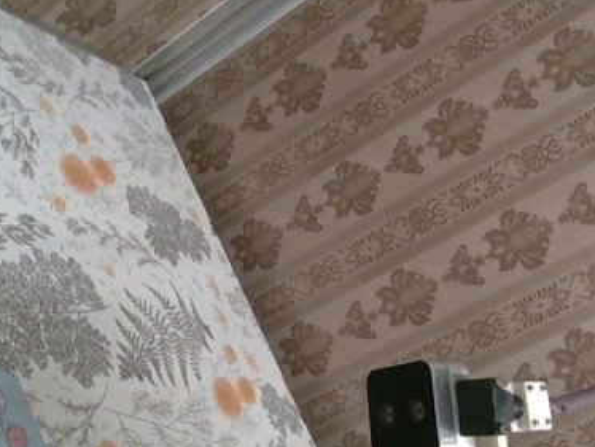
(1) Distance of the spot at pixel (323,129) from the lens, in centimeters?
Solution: I'd estimate 74.9 cm.
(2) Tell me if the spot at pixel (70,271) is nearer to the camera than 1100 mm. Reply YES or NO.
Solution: YES.
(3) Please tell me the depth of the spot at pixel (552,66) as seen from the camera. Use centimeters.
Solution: It's 66.3 cm away.
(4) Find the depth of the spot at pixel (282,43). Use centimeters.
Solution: Roughly 77.8 cm from the viewpoint.
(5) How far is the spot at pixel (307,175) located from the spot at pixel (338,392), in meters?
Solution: About 0.258 m, straight-line.
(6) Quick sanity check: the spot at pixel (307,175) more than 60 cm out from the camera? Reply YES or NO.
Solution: YES.
